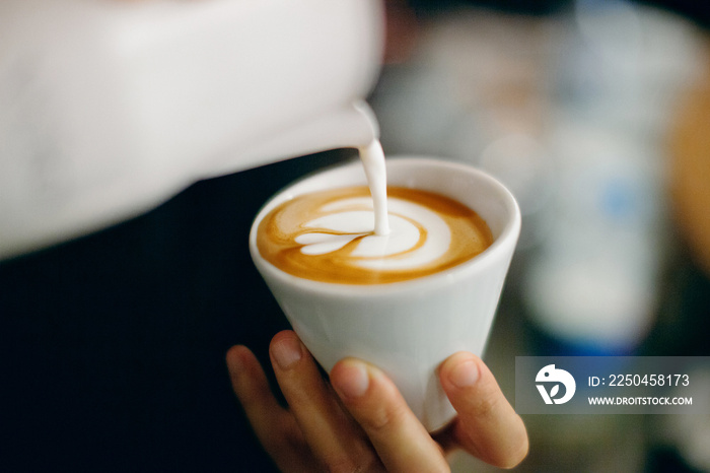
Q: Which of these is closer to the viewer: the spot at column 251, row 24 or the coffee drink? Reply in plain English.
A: The closer one is the spot at column 251, row 24.
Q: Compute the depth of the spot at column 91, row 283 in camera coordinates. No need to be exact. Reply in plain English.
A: The depth is 28 centimeters.
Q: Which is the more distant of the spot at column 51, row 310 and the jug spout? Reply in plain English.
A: Probably the spot at column 51, row 310.
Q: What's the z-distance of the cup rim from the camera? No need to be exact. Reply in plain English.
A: Roughly 17 centimeters from the viewpoint.
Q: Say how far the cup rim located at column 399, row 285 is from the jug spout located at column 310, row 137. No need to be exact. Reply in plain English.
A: 5 centimeters
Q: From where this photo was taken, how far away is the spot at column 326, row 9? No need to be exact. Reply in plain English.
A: I'd estimate 15 centimeters.
